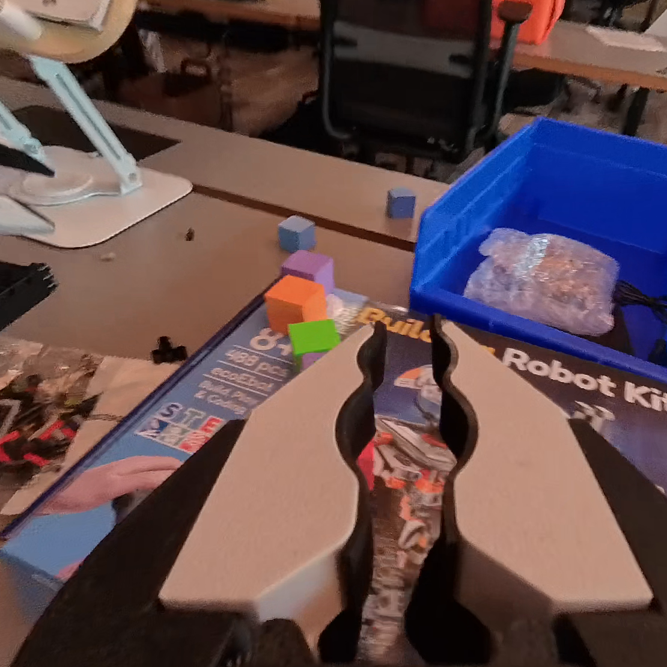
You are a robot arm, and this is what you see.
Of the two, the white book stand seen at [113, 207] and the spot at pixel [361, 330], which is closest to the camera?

The spot at pixel [361, 330].

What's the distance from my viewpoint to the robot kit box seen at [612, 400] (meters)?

0.252 m.

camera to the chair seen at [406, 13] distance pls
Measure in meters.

1.310 m.

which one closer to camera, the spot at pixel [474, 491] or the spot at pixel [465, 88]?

The spot at pixel [474, 491].

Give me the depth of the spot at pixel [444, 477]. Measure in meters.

0.217 m.

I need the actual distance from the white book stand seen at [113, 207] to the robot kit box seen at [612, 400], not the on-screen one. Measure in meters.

0.508 m.

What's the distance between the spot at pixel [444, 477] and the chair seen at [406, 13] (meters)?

1.418 m.

